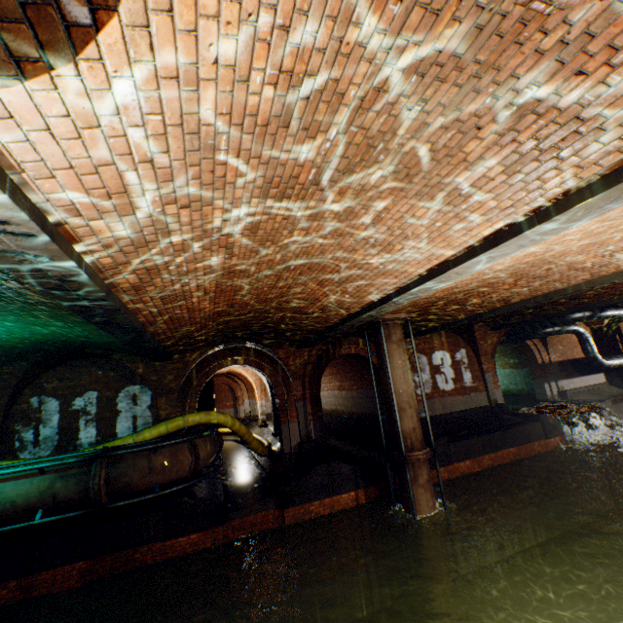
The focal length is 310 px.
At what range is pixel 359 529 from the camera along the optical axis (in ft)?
33.7

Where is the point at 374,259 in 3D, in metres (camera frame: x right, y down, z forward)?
(0.94, -0.78, 4.65)

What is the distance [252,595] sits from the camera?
9078mm

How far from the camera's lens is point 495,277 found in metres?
7.20

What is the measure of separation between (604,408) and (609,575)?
7119 millimetres

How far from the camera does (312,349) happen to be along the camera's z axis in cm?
1262

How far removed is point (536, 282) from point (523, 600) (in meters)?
10.6

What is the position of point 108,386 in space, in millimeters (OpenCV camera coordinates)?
(-7152, 2658, 10977)

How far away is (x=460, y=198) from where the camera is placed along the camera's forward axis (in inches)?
126

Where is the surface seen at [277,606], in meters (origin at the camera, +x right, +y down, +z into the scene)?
(-0.99, 8.73, 9.20)

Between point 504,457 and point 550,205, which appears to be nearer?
point 550,205

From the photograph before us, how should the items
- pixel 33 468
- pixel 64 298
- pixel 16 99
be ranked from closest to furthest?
1. pixel 16 99
2. pixel 64 298
3. pixel 33 468

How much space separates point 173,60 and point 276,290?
4495mm

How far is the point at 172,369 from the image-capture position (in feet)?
36.2

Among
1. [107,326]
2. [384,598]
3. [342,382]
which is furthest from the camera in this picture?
[342,382]

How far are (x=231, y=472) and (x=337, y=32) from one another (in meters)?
14.1

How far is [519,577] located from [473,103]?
15279 millimetres

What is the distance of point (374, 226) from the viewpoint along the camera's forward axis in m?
3.77

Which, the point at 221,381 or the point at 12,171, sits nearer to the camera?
the point at 12,171

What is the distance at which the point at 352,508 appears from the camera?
1017cm

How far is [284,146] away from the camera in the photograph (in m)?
2.37

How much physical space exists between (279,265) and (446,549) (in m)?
12.2
